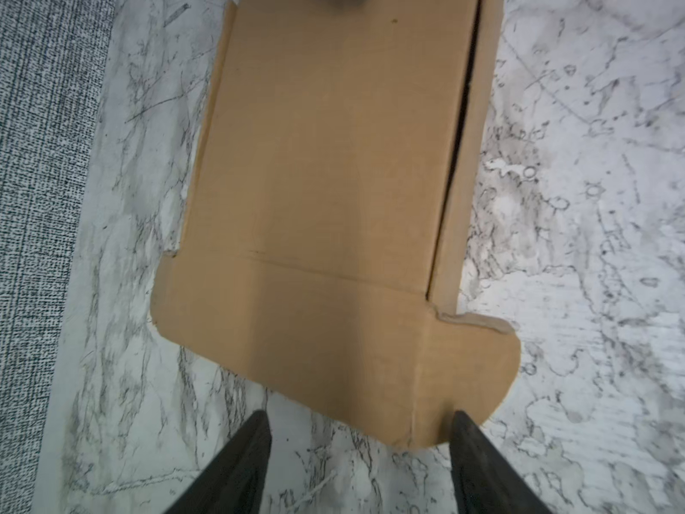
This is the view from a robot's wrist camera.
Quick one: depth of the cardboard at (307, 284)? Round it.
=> 11 centimeters
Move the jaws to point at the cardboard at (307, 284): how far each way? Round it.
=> 2 centimeters to the left and 3 centimeters up
